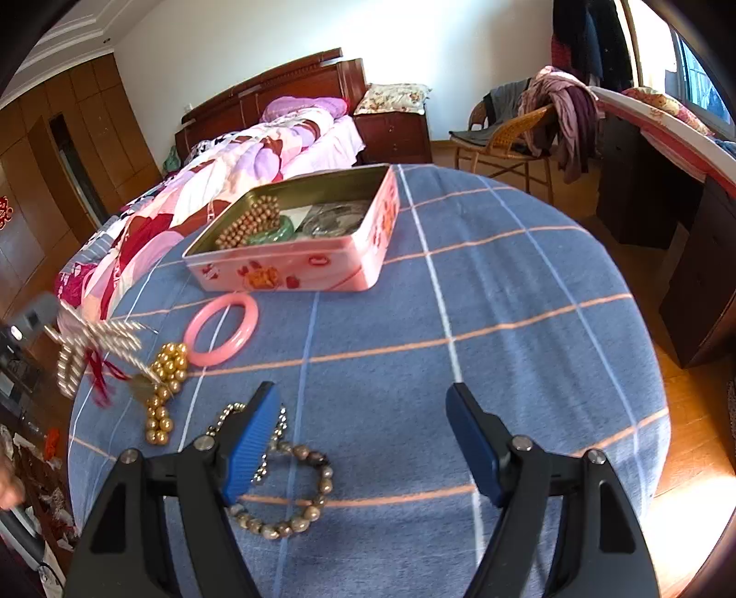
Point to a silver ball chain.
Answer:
[282, 418]

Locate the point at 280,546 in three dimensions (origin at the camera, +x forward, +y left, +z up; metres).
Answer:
(0.100, 0.039, -0.115)

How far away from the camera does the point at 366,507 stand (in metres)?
0.108

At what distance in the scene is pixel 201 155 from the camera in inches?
47.50

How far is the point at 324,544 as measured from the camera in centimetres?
9.8

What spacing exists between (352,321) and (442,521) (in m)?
0.137

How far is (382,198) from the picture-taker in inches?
8.88

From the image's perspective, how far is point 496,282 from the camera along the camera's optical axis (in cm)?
18.1

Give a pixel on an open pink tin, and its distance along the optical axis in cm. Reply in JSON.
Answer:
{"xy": [294, 272], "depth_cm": 21.5}

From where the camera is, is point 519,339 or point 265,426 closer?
point 265,426

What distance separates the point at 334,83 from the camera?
1608 millimetres

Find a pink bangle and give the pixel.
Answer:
(223, 329)

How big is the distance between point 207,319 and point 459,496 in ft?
0.796

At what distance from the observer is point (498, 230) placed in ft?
0.705

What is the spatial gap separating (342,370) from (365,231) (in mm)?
94

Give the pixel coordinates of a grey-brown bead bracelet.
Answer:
(294, 498)

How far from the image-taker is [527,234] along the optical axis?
0.201 meters

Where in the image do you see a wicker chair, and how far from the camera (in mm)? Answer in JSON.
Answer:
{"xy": [506, 134], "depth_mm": 756}

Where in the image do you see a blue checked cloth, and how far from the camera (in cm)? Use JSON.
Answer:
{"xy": [483, 322], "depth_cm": 16.3}

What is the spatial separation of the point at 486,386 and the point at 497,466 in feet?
0.247

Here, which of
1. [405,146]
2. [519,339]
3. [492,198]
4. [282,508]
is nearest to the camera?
[282,508]

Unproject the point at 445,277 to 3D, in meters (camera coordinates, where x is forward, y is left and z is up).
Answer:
(0.199, -0.063, 0.027)

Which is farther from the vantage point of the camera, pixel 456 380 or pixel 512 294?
pixel 512 294
